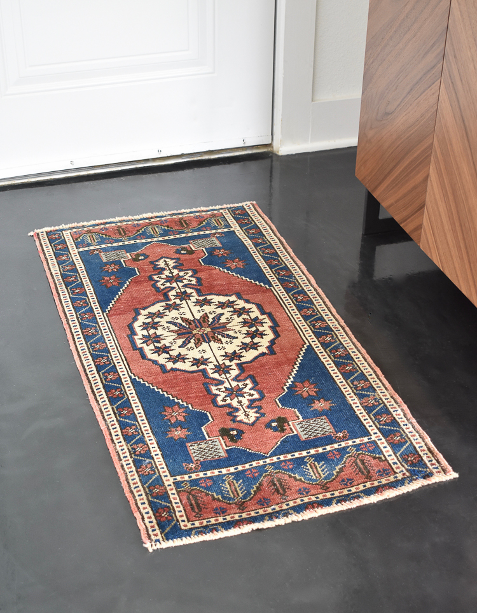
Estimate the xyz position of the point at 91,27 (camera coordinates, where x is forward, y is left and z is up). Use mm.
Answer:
(2529, 499, 949)

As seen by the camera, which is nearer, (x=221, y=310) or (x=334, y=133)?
(x=221, y=310)

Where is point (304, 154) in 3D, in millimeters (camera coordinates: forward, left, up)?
(2939, -261, 602)

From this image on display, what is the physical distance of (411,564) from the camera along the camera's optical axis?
143 cm

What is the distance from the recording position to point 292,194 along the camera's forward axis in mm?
2672

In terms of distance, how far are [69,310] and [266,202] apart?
87 centimetres

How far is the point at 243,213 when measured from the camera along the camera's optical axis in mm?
2553

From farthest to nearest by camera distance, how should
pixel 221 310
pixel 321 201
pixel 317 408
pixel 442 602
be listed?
pixel 321 201 > pixel 221 310 > pixel 317 408 > pixel 442 602

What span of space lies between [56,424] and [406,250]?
1231 mm

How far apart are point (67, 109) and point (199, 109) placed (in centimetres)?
49

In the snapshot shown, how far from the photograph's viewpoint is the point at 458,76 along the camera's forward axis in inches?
65.4

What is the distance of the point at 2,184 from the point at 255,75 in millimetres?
1019

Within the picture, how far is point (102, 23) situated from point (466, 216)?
58.6 inches

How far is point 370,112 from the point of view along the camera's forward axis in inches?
83.7

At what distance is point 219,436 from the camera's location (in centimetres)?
170

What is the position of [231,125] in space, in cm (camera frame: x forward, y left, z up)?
(287, 3, 70)

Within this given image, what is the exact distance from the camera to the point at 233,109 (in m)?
2.84

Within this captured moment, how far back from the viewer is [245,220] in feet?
8.25

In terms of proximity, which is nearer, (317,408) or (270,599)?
(270,599)

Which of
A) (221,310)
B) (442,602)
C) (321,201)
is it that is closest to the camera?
(442,602)

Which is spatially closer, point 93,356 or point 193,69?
point 93,356

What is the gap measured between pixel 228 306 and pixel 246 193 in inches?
27.4

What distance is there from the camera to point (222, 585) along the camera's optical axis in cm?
139
